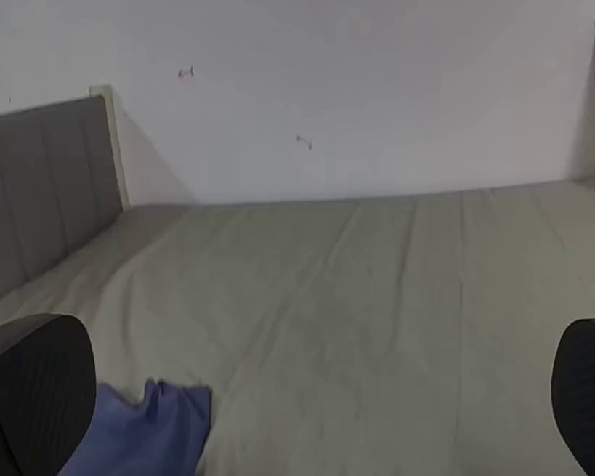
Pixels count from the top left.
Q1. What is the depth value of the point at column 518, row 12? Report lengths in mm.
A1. 917 millimetres

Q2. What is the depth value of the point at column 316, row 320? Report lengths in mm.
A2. 647 millimetres

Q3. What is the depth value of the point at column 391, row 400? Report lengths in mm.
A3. 476 millimetres

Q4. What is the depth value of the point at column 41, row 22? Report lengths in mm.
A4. 1066 millimetres

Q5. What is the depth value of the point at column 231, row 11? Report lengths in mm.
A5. 1015 millimetres

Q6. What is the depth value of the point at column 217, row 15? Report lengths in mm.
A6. 1023 millimetres

